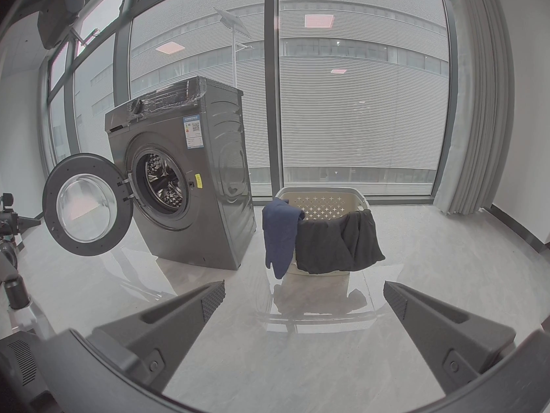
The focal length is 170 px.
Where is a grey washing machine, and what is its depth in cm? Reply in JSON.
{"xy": [176, 139], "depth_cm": 50.0}
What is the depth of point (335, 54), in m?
0.983
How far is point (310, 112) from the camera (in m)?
1.174
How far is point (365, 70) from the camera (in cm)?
102.2
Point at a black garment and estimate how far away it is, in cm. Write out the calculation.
Pixel: (344, 244)
Edges: (295, 252), (376, 237)
Apparent size = sqrt((376 - 295)^2 + (252 - 237)^2) = 82 px
Real size ≈ 30.9 cm
Depth = focal length * real size / apparent size = 170 * 30.9 / 82 = 64.1 cm
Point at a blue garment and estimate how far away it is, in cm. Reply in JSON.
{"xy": [280, 217], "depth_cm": 58.4}
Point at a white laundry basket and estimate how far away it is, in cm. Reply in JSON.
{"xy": [326, 203], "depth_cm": 85.0}
